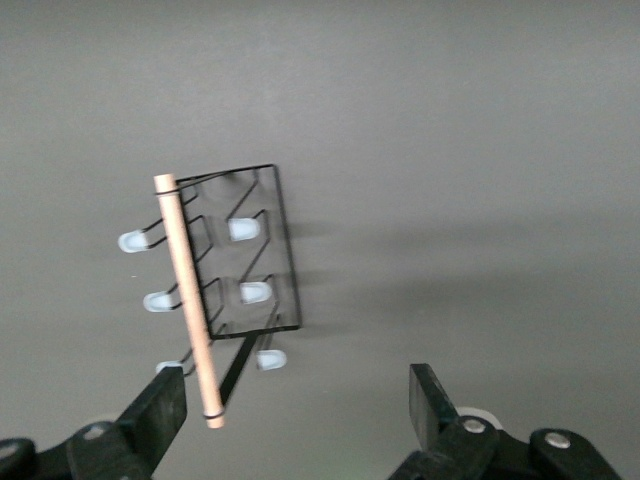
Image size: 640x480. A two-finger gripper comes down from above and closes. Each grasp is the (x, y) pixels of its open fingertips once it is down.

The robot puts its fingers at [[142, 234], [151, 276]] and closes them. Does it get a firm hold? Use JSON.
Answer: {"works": false, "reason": "finger_hits_object"}

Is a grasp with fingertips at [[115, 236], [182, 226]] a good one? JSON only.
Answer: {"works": true}

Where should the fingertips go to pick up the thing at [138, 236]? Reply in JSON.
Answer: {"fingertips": [[145, 214], [153, 254]]}

